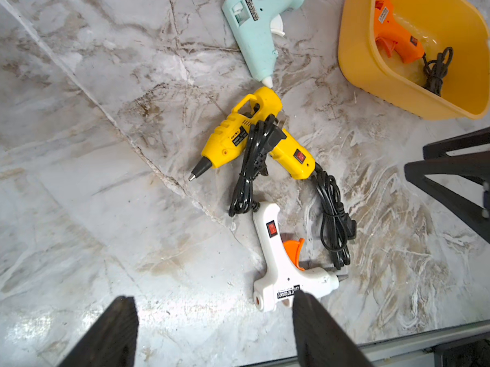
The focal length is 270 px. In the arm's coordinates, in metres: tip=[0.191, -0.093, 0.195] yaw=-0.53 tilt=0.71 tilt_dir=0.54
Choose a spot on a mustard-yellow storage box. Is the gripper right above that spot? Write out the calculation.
Mustard-yellow storage box: at (353, 42)
Going straight down, the gripper lands at: (141, 234)
Offset right in the picture ≈ 0.247 m
Offset up in the picture ≈ 0.213 m
Picture right, in the arm's axes = (cos(yaw), sin(yaw)) = (cos(-0.53), sin(-0.53)) = (0.863, -0.506)
Picture up, in the arm's axes = (-sin(yaw), cos(yaw)) = (0.506, 0.863)
Move = offset right × picture right + offset up × picture up = 0.247 × (0.863, -0.506) + 0.213 × (0.506, 0.863) = (0.321, 0.059) m
New position = tip + move = (0.191, -0.093) + (0.321, 0.059) = (0.512, -0.034) m
Distance to move = √(0.321² + 0.059²) = 0.326 m
Lined up (within 0.02 m)? 0.326 ≥ 0.02, so no
